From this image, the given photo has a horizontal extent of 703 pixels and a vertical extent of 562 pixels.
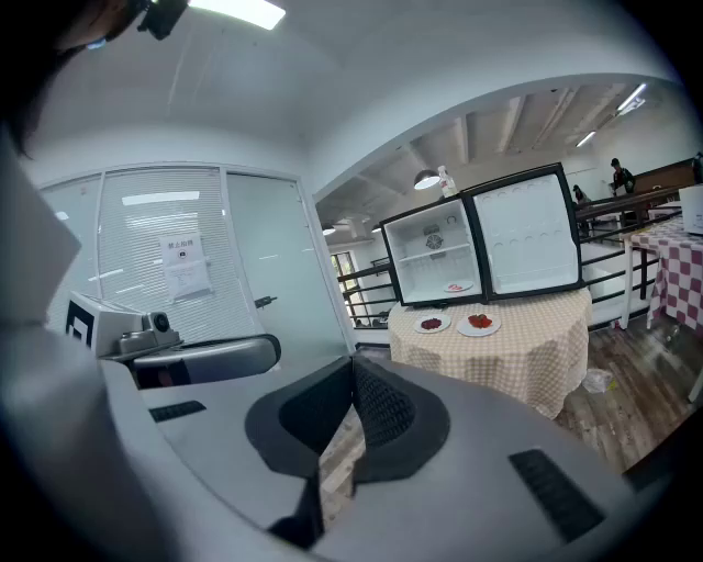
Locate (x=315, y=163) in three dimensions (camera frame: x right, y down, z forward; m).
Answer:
(-0.511, -1.581, 2.027)

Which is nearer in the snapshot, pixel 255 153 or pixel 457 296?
pixel 457 296

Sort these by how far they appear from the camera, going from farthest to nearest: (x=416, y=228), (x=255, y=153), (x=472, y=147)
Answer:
(x=472, y=147) > (x=255, y=153) > (x=416, y=228)

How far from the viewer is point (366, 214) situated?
13.792 feet

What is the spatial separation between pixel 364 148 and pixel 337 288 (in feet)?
5.544

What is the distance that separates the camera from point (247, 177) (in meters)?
1.460

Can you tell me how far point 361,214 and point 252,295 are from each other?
3.601 meters

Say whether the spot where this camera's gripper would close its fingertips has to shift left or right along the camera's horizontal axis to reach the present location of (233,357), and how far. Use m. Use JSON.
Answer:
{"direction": "left", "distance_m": 0.065}

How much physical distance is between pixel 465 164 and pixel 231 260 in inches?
200.55

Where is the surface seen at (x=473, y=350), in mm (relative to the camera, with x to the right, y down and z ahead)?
(351, 216, 393)

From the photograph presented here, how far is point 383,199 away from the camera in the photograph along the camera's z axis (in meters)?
3.931

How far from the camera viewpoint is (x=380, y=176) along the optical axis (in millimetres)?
3759

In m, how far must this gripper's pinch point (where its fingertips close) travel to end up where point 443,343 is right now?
0.525

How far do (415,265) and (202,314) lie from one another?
1.583 metres

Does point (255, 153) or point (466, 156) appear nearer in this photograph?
point (255, 153)

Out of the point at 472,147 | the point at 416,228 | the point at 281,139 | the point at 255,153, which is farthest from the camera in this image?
the point at 472,147

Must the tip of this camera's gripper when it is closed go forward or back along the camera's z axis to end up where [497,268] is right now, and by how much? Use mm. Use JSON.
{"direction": "forward", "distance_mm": 416}

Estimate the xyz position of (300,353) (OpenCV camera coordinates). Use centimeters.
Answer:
(-55.1, 82.9, 162.1)

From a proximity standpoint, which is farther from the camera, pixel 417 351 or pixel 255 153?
pixel 255 153

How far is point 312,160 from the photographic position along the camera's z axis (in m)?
2.061

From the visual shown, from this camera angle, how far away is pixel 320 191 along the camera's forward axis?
207.4 centimetres

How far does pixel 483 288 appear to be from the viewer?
0.591 meters

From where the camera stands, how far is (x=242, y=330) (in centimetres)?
121.9

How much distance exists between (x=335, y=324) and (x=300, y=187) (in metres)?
1.852

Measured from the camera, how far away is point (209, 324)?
102.8cm

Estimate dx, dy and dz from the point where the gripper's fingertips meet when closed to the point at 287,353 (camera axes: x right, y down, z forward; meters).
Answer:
(-0.647, 0.731, 1.405)

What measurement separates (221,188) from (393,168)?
378.5cm
